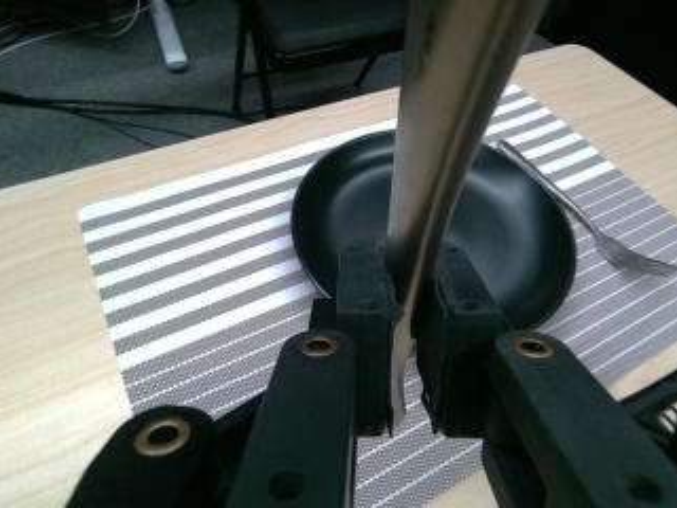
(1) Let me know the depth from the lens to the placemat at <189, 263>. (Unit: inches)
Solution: 13.5 in
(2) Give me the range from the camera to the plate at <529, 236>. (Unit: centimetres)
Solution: 34.9 cm
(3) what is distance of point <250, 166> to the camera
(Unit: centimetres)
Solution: 40.6 cm
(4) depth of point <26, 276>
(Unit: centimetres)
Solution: 33.2 cm
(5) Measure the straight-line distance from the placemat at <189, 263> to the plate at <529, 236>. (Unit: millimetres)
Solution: 259 mm
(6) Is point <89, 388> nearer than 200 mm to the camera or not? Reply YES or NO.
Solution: NO
